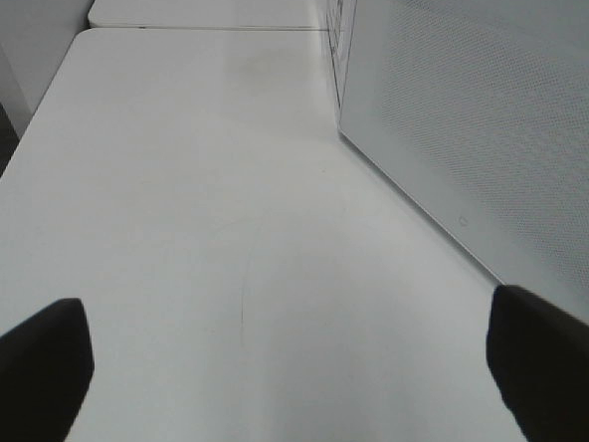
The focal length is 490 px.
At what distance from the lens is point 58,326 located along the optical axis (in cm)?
10.5

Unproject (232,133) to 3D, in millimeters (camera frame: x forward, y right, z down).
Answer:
(549, -70, -99)

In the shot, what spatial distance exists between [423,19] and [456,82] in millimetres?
54

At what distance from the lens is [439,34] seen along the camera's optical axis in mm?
363

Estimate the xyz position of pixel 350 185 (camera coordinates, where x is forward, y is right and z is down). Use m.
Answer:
(0.504, 0.058, -0.036)

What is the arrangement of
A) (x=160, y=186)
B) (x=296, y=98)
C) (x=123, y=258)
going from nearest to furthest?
(x=123, y=258) < (x=160, y=186) < (x=296, y=98)

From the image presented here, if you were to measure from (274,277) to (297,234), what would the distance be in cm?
5.2

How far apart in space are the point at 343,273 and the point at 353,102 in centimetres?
18.0

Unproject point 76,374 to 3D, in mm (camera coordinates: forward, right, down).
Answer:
(114, -50, 35)

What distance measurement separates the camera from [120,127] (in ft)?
1.804

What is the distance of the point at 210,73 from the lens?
2.037ft

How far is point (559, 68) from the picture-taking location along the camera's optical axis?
11.53 inches

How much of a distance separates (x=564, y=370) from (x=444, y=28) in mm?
316

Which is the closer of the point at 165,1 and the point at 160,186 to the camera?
the point at 160,186

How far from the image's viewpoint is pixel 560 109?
0.998 feet

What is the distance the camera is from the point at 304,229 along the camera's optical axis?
466 mm

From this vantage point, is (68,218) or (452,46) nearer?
(452,46)

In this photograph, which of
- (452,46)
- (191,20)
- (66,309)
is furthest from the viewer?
(191,20)

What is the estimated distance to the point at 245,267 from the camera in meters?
0.437

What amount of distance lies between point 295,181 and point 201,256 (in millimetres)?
128

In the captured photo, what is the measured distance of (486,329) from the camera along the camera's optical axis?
40.8 centimetres

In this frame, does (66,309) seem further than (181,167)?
No

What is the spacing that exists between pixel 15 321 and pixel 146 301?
0.334 feet
